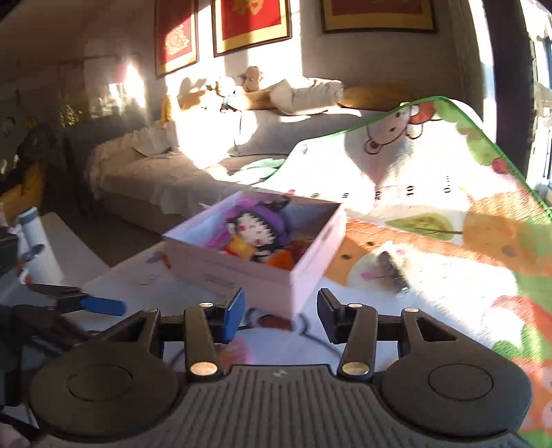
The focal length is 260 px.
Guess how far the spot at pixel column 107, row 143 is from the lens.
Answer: 166.5 cm
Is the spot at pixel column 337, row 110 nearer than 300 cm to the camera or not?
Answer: Yep
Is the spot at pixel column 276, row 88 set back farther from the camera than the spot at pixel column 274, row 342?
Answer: Yep
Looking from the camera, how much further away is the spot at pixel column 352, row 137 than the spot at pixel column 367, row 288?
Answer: 46.4 cm
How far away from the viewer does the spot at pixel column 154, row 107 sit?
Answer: 222.6 cm
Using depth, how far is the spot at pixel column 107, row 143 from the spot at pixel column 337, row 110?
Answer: 176.9 cm
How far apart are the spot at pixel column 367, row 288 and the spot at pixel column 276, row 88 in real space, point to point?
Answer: 128.1 cm
